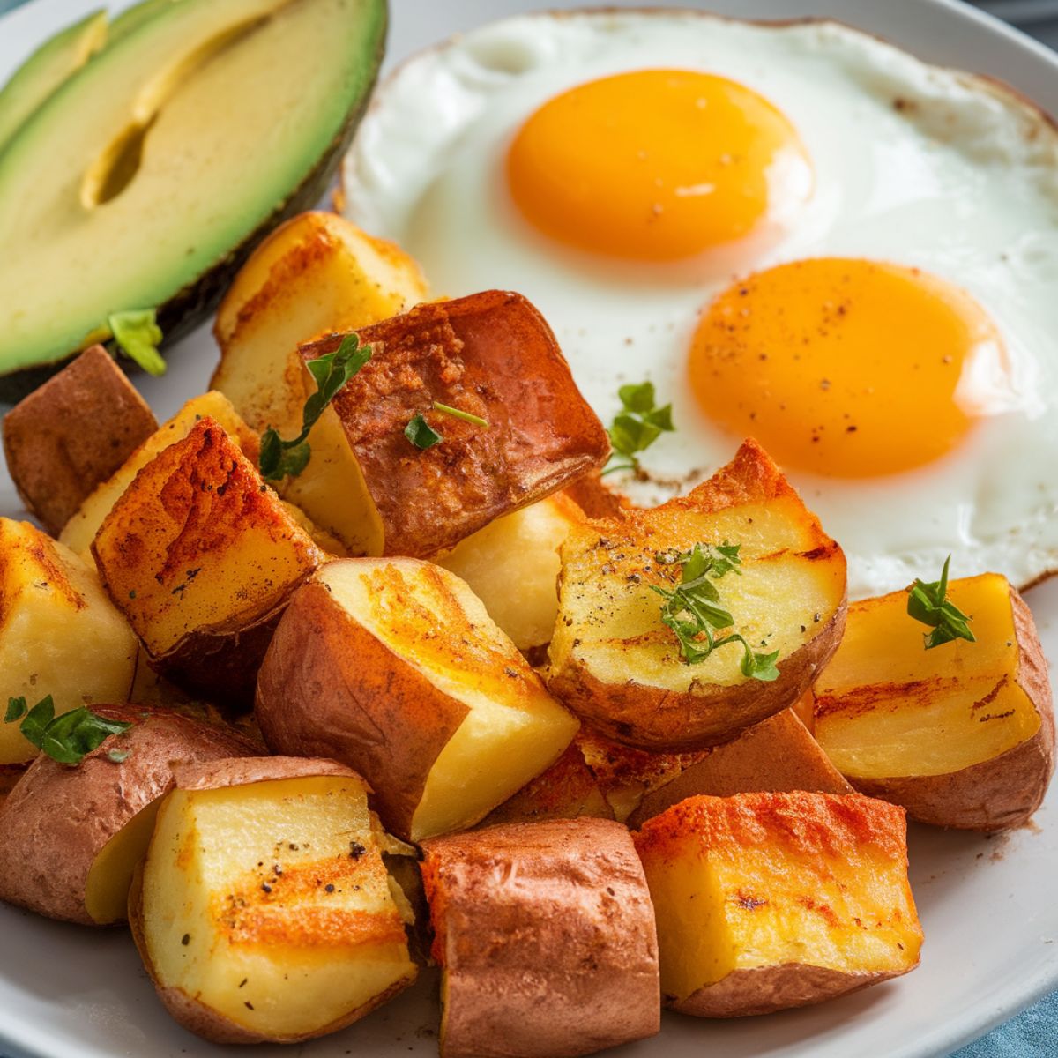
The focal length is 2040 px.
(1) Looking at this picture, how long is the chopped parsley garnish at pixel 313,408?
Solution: Roughly 2.3 centimeters.
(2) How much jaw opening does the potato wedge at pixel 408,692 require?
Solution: Just about 2.6 centimeters.
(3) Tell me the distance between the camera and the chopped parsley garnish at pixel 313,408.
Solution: Approximately 27.8 centimeters.
